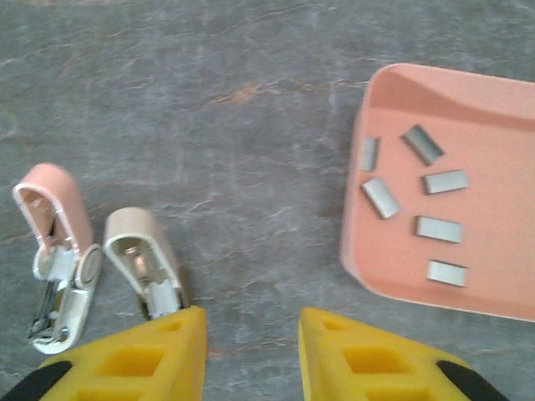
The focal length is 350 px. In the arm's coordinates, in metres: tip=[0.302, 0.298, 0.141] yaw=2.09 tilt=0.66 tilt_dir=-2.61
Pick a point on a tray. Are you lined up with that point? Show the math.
Tray: at (490, 133)
Spot straight below the gripper: (256, 291)
Gap right in the picture ≈ 0.160 m
Gap up in the picture ≈ 0.103 m
Picture right, in the arm's axes = (cos(yaw), sin(yaw)) = (cos(2.09), sin(2.09)) = (-0.496, 0.868)
Picture up, in the arm's axes = (-sin(yaw), cos(yaw)) = (-0.868, -0.496)
Move = gap right · picture right + gap up · picture up = 0.160 · (-0.496, 0.868) + 0.103 · (-0.868, -0.496) = (-0.169, 0.088) m
Goal = tip + move = (0.302, 0.298) + (-0.169, 0.088) = (0.133, 0.386) m
Length of the move = √((-0.169)² + 0.088²) = 0.191 m
Lined up (within 0.02 m)? 0.191 ≥ 0.02, so no
